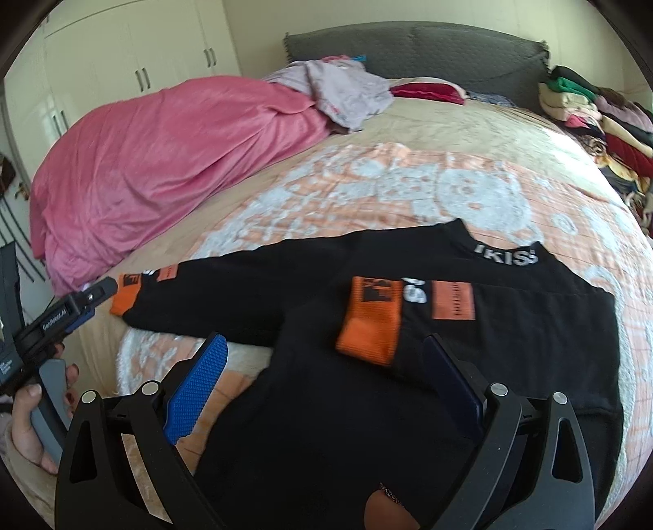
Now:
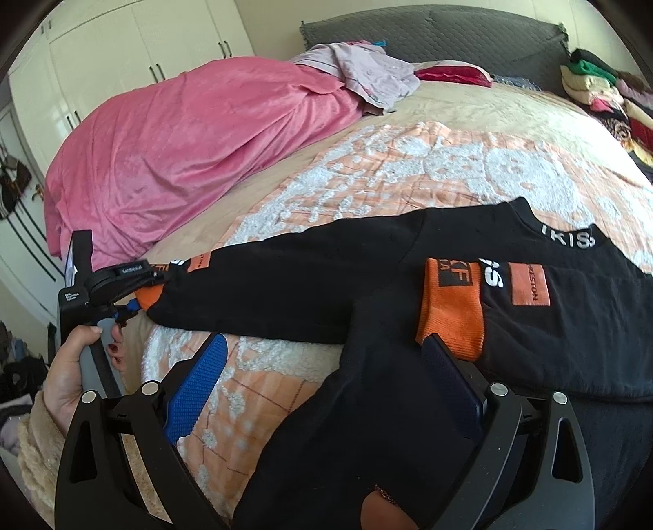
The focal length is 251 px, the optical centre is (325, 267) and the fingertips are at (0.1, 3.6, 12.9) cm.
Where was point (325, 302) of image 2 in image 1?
[264, 311]
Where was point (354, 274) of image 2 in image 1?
[291, 289]
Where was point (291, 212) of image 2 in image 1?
[248, 230]
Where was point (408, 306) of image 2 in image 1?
[333, 317]
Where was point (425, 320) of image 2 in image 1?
[344, 330]
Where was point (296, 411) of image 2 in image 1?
[235, 400]
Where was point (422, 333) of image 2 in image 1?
[340, 341]
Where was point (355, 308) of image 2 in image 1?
[286, 318]
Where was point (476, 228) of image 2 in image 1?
[407, 249]
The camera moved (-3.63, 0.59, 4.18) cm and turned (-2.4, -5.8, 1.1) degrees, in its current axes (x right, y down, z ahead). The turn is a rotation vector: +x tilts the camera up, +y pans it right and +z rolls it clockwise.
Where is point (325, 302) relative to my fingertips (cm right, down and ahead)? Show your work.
In image 1: (264, 311)
Lens distortion: small
Corrected for the turn = (264, 311) rotated by (2.4, 5.8, -1.1) degrees = (291, 300)
Shift in x = 291 − 325 = -34 px
Pixels from centre = 291 − 325 = -34 px
Depth = (focal length × move right − pixels from centre × move ahead) ÷ shift = (251 × (-3.63) − (-34) × 4.18) ÷ (-34) = (-911.13 − (-142.12)) ÷ (-34) = -769.01 ÷ (-34) = 22.6 cm
Right of the camera = (x − centre x) × depth ÷ focal length = (325 − 325) × 22.6 ÷ 251 = 0.0 cm
Down from the camera = (y − centre y) × depth ÷ focal length = (302 − 267) × 22.6 ÷ 251 = 3.2 cm
Offset = (right, down, depth) − fingertips = (0.0, 3.2, 22.6) − (0.1, 3.6, 12.9) = (-0.1, -0.4, 9.7) cm
Between the fingers? no
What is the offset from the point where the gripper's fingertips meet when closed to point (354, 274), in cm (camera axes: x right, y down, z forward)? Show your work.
In image 1: (291, 289)
Lens distortion: small
Corrected for the turn = (291, 289) rotated by (2.4, 5.8, -1.1) degrees = (317, 279)
Shift in x = 317 − 354 = -37 px
Pixels from centre = 317 − 325 = -8 px
Depth = (focal length × move right − pixels from centre × move ahead) ÷ shift = (251 × (-3.63) − (-8) × 4.18) ÷ (-37) = (-911.13 − (-33.44)) ÷ (-37) = -877.69 ÷ (-37) = 23.7 cm
Right of the camera = (x − centre x) × depth ÷ focal length = (354 − 325) × 23.7 ÷ 251 = 2.7 cm
Down from the camera = (y − centre y) × depth ÷ focal length = (274 − 267) × 23.7 ÷ 251 = 0.7 cm
Offset = (right, down, depth) − fingertips = (2.7, 0.7, 23.7) − (0.1, 3.6, 12.9) = (2.6, -2.9, 10.8) cm
Between the fingers? no
